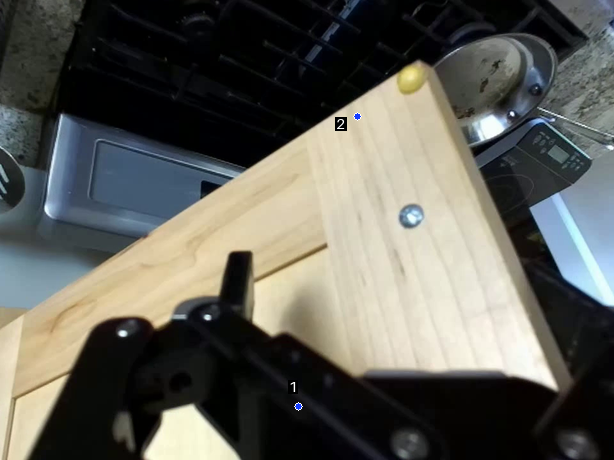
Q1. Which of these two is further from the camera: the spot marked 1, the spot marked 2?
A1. spot marked 2

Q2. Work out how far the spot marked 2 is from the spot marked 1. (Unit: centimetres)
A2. 12.7

